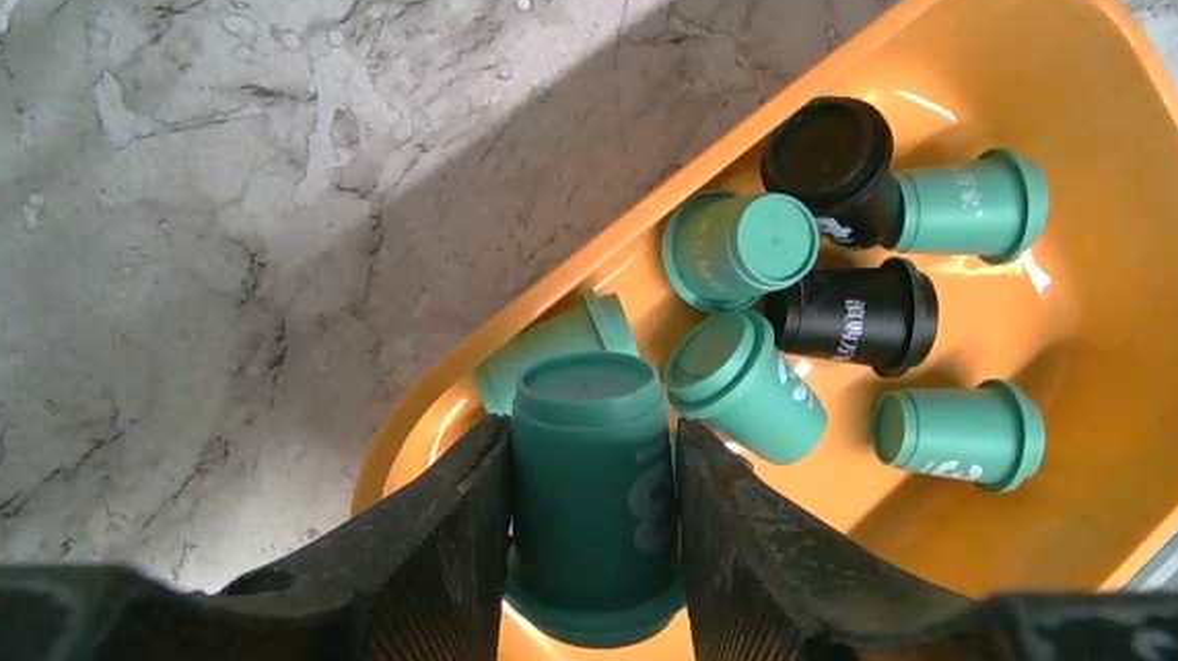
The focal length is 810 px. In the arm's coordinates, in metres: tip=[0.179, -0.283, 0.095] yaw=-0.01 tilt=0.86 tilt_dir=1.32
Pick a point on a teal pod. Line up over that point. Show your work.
Teal pod: at (592, 565)
Where the gripper would land: (569, 433)
Error right in the picture ≈ -0.002 m
Error up in the picture ≈ -0.018 m
Picture right, in the arm's axes = (cos(yaw), sin(yaw)) = (cos(-0.01), sin(-0.01)) = (1.000, -0.010)
Picture up, in the arm's axes = (-sin(yaw), cos(yaw)) = (0.010, 1.000)
Move = error right × picture right + error up × picture up = -0.002 × (1.000, -0.010) + (-0.018) × (0.010, 1.000) = (-0.002, -0.018) m
Goal = tip + move = (0.179, -0.283) + (-0.002, -0.018) = (0.177, -0.301) m
Length of the move = √((-0.002)² + (-0.018)²) = 0.018 m
Lined up before moving (within 0.02 m)? 0.018 < 0.02, so yes
